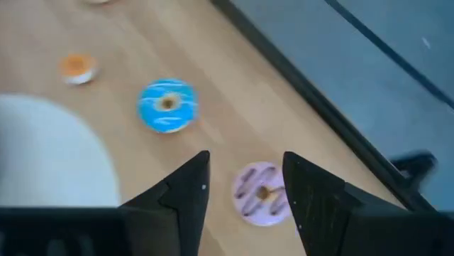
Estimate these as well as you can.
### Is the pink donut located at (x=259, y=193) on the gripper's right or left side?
Right.

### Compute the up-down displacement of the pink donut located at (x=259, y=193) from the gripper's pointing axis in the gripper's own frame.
129 millimetres down.

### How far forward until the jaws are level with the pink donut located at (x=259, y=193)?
About 154 millimetres.

